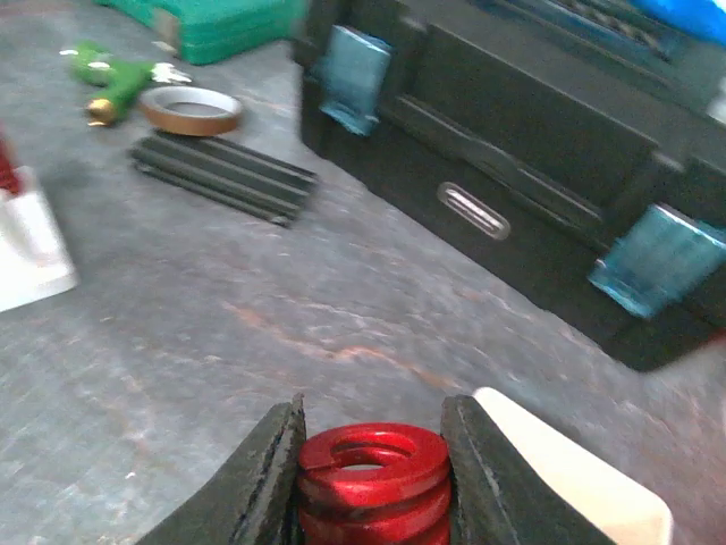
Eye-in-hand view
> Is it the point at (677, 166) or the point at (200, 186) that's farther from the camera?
The point at (200, 186), by depth.
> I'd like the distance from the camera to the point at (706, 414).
Estimated at 34.1 centimetres.
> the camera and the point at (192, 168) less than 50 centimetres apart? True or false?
true
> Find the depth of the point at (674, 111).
Approximately 24.6 centimetres.
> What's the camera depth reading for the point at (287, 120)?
I'd estimate 46.9 centimetres.
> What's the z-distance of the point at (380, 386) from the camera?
Roughly 30.4 centimetres.
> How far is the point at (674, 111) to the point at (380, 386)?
My estimate is 24.3 centimetres.
